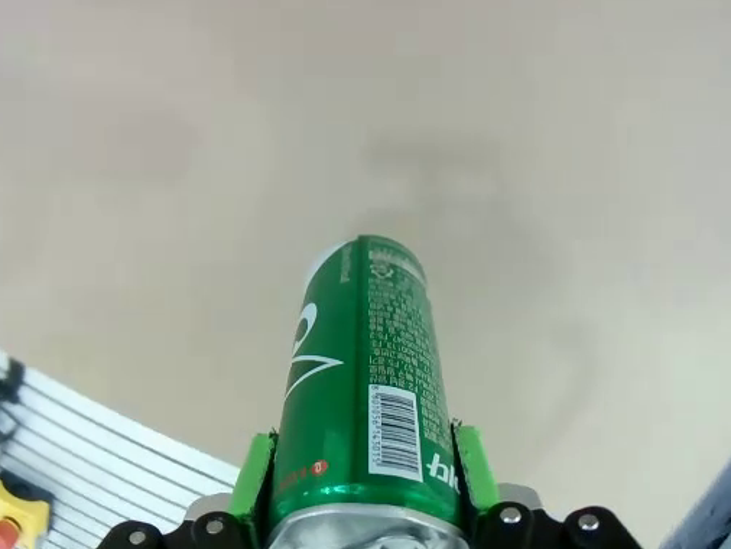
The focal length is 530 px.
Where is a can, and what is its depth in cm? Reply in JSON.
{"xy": [364, 502], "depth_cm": 10.1}
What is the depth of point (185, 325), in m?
0.36
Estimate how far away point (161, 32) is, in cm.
30.1
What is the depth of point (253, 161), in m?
0.33
